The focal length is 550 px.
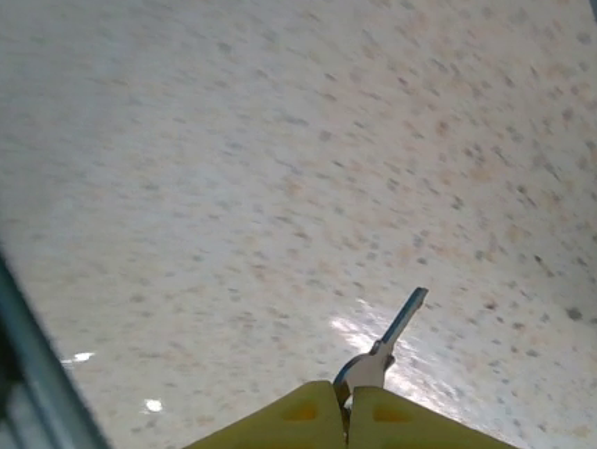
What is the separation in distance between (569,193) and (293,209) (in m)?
0.100

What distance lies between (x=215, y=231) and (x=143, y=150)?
0.223 ft

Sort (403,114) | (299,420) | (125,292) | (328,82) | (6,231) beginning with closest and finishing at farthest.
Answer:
(299,420), (403,114), (328,82), (125,292), (6,231)

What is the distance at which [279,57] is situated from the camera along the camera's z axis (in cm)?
21.8

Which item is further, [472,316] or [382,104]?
[382,104]

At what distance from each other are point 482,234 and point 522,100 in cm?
4.1

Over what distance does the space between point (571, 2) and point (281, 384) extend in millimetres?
160

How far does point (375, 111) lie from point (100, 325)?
0.183m

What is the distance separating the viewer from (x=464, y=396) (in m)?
0.160

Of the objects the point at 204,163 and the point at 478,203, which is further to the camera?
the point at 204,163

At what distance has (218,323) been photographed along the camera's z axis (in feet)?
0.750

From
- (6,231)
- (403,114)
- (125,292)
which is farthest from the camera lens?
(6,231)

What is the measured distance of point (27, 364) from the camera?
33.0cm

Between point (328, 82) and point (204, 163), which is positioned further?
point (204, 163)

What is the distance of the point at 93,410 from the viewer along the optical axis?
282 millimetres

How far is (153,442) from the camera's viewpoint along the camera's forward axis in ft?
0.820

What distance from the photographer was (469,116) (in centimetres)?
16.4

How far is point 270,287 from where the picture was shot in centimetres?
21.3

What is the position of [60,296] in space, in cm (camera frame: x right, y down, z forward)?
(-13.1, 4.0, 31.2)

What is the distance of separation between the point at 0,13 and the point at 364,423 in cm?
42.7

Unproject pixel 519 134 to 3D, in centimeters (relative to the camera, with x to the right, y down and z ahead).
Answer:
(6.5, -2.6, 15.4)

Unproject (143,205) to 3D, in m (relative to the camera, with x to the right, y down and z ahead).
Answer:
(-0.074, -0.010, 0.269)

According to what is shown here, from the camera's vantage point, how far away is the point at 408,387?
0.172 meters
